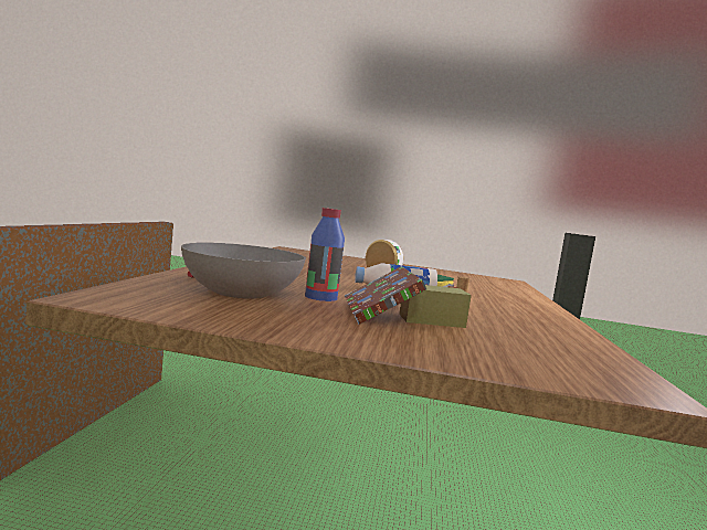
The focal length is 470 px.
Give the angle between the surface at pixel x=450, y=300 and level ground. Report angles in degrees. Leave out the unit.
90
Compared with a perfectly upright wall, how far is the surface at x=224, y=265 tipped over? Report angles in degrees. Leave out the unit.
15
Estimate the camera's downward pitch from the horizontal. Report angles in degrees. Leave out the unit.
7
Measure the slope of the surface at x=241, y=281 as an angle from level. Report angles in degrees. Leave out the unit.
56
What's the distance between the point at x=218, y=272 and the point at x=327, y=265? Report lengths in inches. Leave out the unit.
7
